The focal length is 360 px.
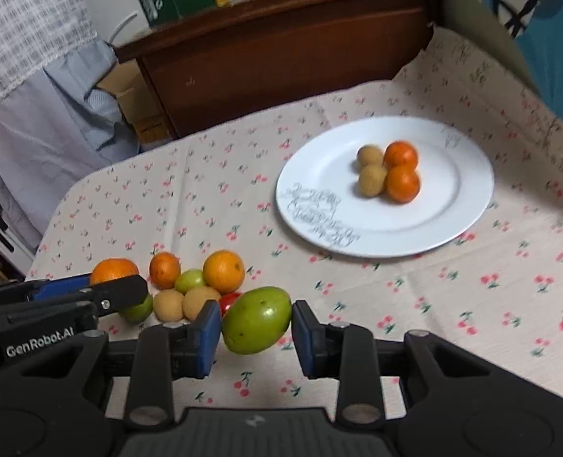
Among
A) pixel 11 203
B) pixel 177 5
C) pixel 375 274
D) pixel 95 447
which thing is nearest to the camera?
pixel 95 447

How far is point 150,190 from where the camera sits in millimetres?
439

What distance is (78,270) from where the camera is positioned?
0.362 metres

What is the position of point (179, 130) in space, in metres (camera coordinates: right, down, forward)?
(-0.168, -0.164, 0.571)

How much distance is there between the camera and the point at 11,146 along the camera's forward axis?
1.944ft

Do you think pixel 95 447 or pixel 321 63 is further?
pixel 321 63

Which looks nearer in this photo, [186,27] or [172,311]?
[172,311]

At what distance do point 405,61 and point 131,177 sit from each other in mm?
428

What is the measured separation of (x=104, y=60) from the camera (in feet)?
2.272

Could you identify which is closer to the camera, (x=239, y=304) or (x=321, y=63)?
(x=239, y=304)

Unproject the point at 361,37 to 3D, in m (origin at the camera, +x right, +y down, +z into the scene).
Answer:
(0.116, -0.264, 0.448)

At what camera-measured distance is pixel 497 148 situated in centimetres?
31.5

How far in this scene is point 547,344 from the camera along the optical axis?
7.01 inches

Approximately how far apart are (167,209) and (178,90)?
0.232 m

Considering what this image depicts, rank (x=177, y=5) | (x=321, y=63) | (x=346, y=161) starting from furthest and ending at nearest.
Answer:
(x=321, y=63), (x=177, y=5), (x=346, y=161)

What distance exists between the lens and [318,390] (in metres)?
0.209

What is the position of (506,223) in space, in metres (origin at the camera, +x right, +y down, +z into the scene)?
(0.183, -0.003, 0.254)

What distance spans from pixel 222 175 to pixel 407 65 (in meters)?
0.298

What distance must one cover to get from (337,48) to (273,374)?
1.412 ft

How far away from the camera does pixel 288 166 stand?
0.371 meters

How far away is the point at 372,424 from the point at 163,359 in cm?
4.8

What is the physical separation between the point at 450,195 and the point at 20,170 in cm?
78.9

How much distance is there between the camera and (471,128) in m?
0.349
